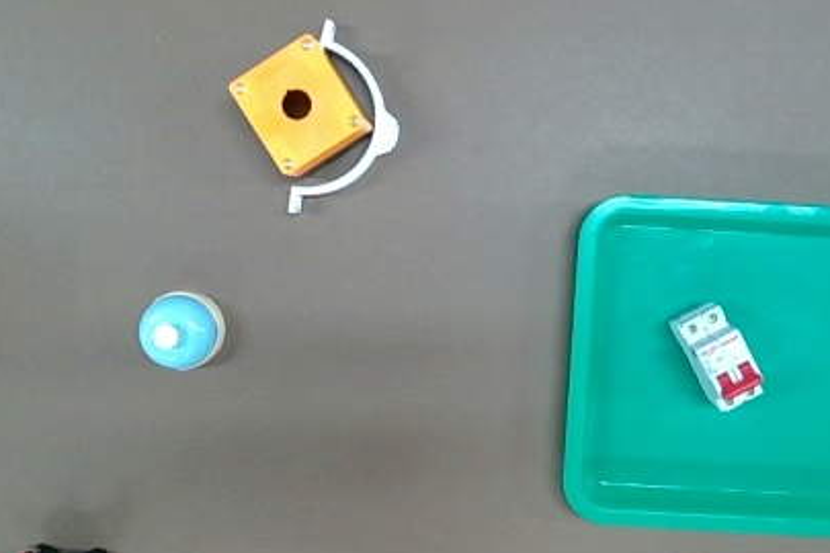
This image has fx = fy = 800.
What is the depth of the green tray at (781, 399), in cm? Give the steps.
Physical size ~ 25.9 cm
Endpoints: (775, 531), (792, 206)
Size in the image = sqrt((792 - 775)**2 + (531 - 206)**2) = 325 px
Distance from the camera = focal length * physical size / size in the image = 800 * 25.9 / 325 = 63.8 cm
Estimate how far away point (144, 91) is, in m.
0.631
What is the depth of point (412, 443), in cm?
65.8
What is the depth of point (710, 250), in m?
0.636
